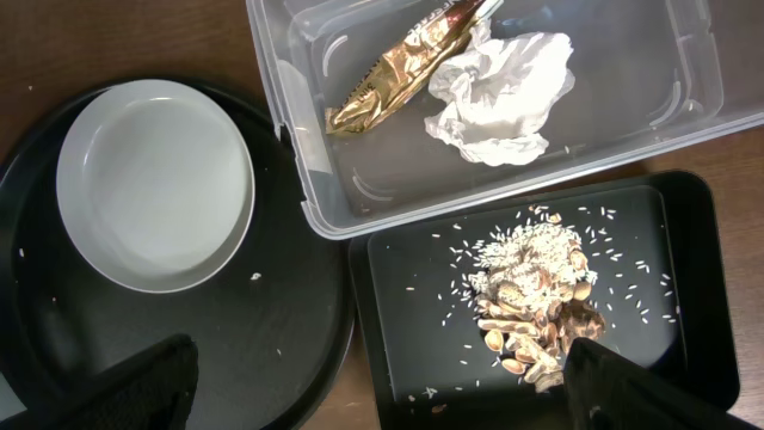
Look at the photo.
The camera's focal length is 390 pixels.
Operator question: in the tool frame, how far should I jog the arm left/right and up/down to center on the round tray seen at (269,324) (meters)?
0.101 metres to the left, then 0.167 metres down
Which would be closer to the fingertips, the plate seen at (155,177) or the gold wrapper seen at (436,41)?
the gold wrapper
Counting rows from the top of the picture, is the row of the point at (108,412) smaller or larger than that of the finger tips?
larger
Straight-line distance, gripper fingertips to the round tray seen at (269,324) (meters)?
0.285 metres
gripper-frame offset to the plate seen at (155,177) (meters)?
0.208 metres to the left, then 0.046 metres down, then 0.265 metres forward
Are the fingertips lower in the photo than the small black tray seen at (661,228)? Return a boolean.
true
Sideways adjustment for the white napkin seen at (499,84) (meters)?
0.084 metres to the right
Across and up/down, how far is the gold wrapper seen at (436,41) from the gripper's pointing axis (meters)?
0.043 metres to the right, then 0.069 metres up
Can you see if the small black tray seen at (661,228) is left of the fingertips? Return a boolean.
false
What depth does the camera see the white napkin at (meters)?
0.274 metres
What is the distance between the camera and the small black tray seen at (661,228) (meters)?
0.317 metres
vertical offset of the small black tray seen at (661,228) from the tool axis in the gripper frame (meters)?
0.071 metres down
